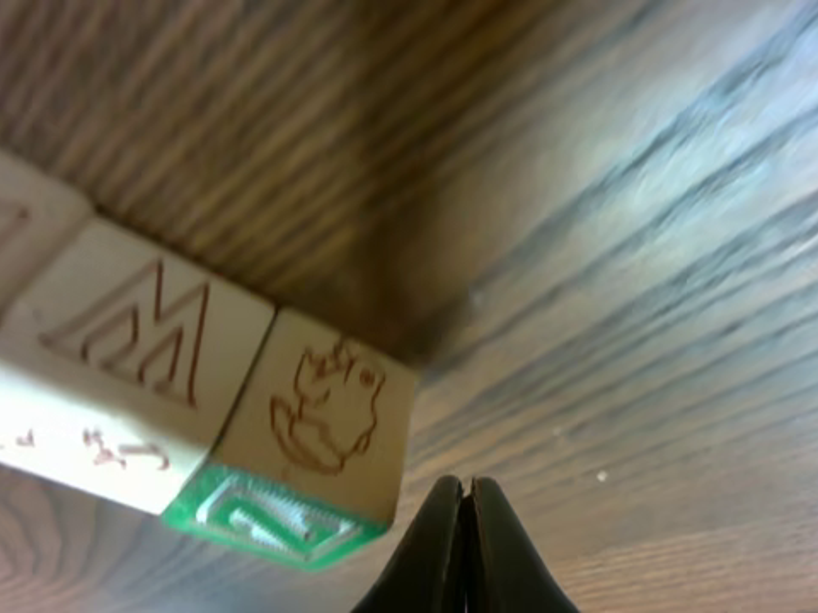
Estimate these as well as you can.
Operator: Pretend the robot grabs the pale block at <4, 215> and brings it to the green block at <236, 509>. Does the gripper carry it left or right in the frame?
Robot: right
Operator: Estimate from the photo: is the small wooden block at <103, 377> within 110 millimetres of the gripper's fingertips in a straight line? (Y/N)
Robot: Y.
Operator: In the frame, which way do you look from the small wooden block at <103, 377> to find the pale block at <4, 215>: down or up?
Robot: up
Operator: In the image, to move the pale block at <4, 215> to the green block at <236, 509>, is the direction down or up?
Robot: down
